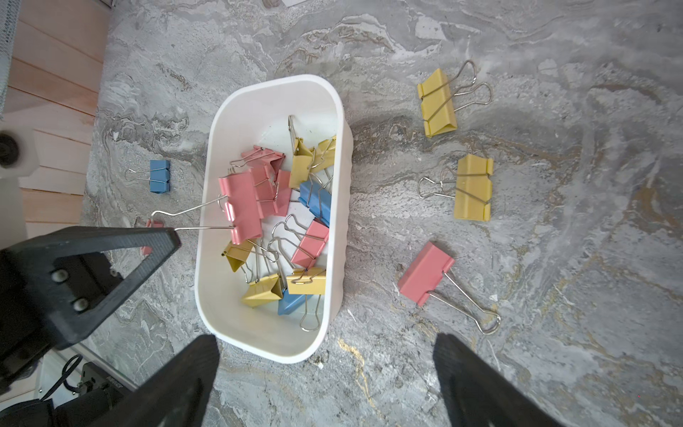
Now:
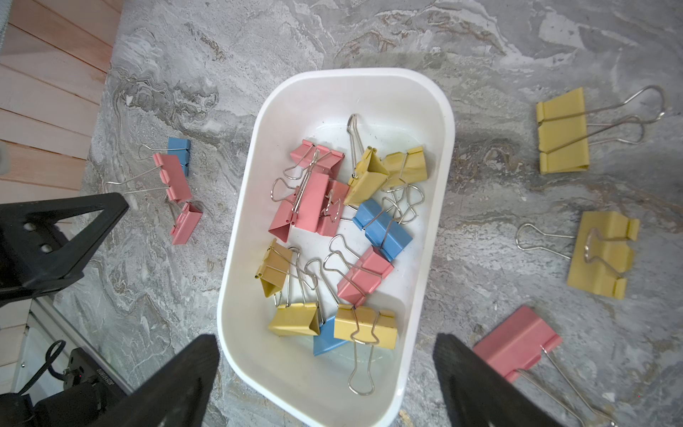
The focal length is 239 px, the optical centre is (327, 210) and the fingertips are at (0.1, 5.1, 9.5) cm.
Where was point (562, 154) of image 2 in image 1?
[435, 119]
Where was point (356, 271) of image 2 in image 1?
[303, 239]
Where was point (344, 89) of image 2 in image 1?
[273, 97]
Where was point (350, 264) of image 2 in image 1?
[300, 236]
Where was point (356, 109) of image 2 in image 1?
[290, 111]
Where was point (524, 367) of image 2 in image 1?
[433, 289]
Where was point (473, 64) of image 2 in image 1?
[374, 63]
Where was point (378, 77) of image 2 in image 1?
[292, 84]
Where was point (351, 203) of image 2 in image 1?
[293, 186]
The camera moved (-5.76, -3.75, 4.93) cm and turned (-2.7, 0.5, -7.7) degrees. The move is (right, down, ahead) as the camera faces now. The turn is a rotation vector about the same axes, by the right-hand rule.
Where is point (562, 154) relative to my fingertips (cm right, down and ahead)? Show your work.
In image 1: (435, 119)
Lens distortion: small
With the camera's turn undone = (435, 119) rotated by (2.7, -0.5, 7.7) degrees = (447, 122)
Disparity in x = 447 - 562 = -115 px
Pixels from centre = 447 - 327 = 120 px
Depth = (focal length × move right - pixels from centre × move ahead) / disparity = (239 × (-5.76) - 120 × 4.93) / (-115) = (-1376.64 - 591.6) / (-115) = -1968.24 / (-115) = 17.1 cm
Right of the camera ≈ 16.9 cm
Down from the camera ≈ -3.8 cm
Offset = (right, down, depth) - fingertips = (16.9, -3.8, 17.1) - (0.1, 5.1, 9.5) = (16.8, -8.9, 7.6) cm
Between the fingers? no
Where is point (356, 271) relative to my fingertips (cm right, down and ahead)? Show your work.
In image 1: (303, 239)
Lens distortion: small
With the camera's turn undone = (303, 239) rotated by (2.7, -0.5, 7.7) degrees = (298, 224)
Disparity in x = 298 - 356 = -58 px
Pixels from centre = 298 - 327 = -29 px
Depth = (focal length × move right - pixels from centre × move ahead) / disparity = (239 × (-5.76) - (-29) × 4.93) / (-58) = (-1376.64 - (-142.97)) / (-58) = -1233.67 / (-58) = 21.3 cm
Right of the camera ≈ 2.6 cm
Down from the camera ≈ 5.1 cm
Offset = (right, down, depth) - fingertips = (2.6, 5.1, 21.3) - (0.1, 5.1, 9.5) = (2.5, 0.0, 11.8) cm
Between the fingers? no
